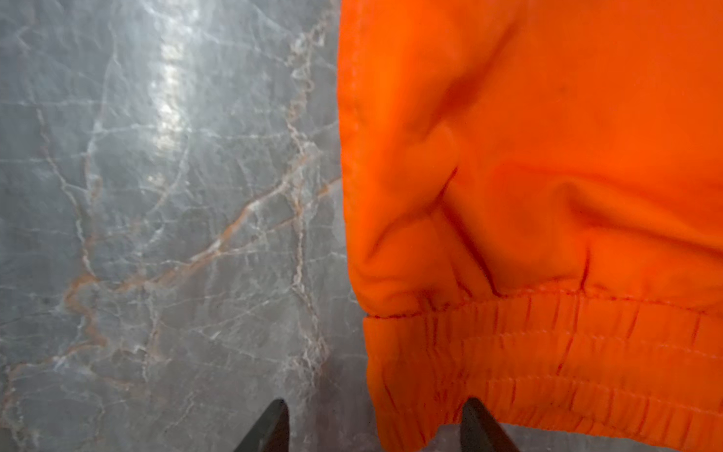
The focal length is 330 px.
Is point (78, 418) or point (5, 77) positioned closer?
point (5, 77)

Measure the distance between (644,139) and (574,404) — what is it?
94mm

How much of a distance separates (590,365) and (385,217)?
9.5 cm

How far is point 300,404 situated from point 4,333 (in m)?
0.100

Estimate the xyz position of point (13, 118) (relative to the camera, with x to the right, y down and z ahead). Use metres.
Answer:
(-0.094, -0.027, 0.091)

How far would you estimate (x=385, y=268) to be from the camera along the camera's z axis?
104 mm

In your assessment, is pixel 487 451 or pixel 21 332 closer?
pixel 487 451

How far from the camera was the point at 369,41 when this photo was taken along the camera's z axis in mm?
84

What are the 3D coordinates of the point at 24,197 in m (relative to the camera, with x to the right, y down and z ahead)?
(-0.097, -0.008, 0.097)

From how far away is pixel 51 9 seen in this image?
0.278ft

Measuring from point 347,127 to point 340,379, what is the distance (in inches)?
3.55

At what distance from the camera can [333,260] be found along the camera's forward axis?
0.113 metres

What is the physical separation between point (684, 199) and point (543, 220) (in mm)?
49

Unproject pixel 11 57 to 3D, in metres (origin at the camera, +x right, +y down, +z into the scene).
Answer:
(-0.090, -0.040, 0.087)

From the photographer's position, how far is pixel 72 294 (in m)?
0.107

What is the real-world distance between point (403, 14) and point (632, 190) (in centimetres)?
8.9

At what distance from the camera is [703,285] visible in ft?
0.369

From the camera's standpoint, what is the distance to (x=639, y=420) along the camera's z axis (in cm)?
12.8

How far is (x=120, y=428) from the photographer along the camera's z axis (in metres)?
0.125

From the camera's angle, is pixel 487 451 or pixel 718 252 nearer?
pixel 487 451

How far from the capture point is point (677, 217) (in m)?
0.105
